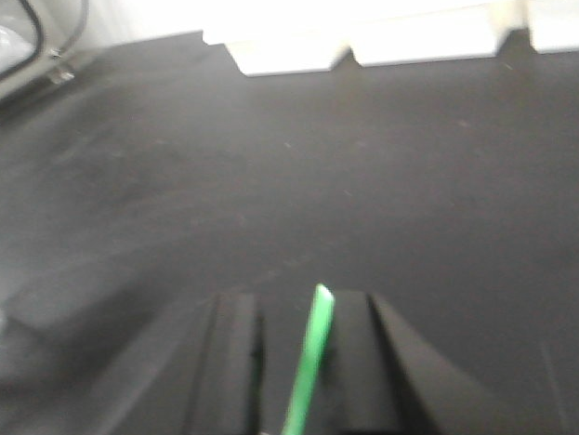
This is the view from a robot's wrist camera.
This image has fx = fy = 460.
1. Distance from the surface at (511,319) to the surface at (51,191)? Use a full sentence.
The real-world distance between the surface at (51,191) and the surface at (511,319) is approximately 44.8 cm.
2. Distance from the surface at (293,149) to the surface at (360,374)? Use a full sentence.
The real-world distance between the surface at (360,374) and the surface at (293,149) is approximately 30.0 cm.
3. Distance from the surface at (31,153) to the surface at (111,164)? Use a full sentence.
The real-world distance between the surface at (111,164) and the surface at (31,153) is approximately 19.5 cm.
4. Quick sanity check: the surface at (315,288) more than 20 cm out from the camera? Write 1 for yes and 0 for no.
1
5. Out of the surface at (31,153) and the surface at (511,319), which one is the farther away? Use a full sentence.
Of the surface at (31,153) and the surface at (511,319), the more remote from the camera is the surface at (31,153).
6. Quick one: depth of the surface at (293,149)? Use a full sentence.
In this image, the depth of the surface at (293,149) is roughly 36.9 cm.
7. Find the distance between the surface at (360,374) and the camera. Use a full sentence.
The scene depth at the surface at (360,374) is 8.1 cm.
